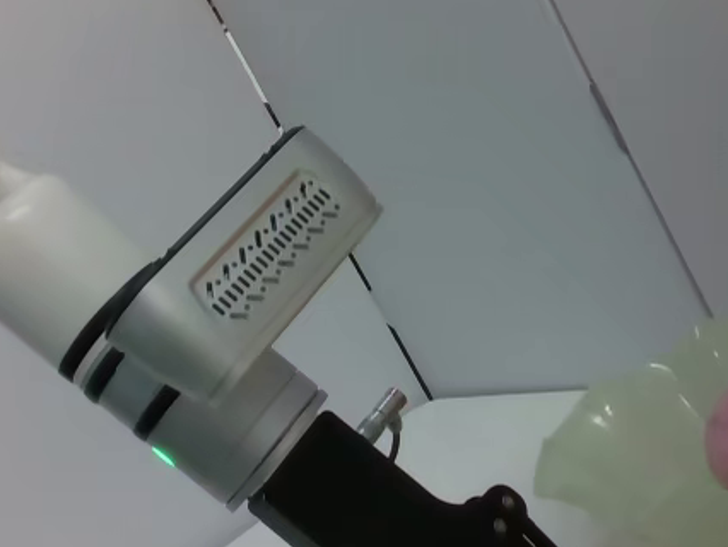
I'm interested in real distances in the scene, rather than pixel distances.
straight-line distance the spot at pixel [93, 412] to the spot at pixel [4, 373]:
0.078 meters
the spot at pixel [134, 202] distance from the spot at pixel [135, 443]:
0.209 meters
range to the spot at pixel [4, 373]:
0.853 meters
the spot at pixel [93, 412] distance to camera:
0.880 meters
distance between the spot at pixel [88, 29] and the spot at pixel [2, 370]:
0.301 meters
farther one between the spot at pixel [556, 67] and the spot at pixel [134, 202]:
The spot at pixel [134, 202]
depth to the spot at pixel [2, 370]:
0.853 meters
the spot at pixel [135, 443] z distance from camera:
0.891 meters
